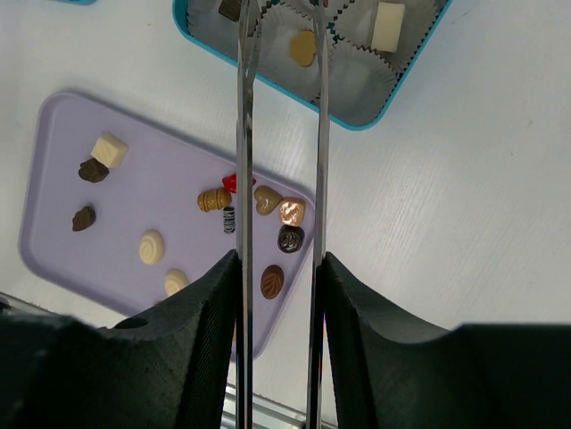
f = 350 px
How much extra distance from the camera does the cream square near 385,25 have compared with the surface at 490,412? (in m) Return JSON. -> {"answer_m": 0.250}
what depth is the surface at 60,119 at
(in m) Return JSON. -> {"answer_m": 0.356}
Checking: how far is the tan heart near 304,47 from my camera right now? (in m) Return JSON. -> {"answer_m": 0.302}
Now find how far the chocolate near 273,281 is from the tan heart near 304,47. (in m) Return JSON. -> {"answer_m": 0.223}
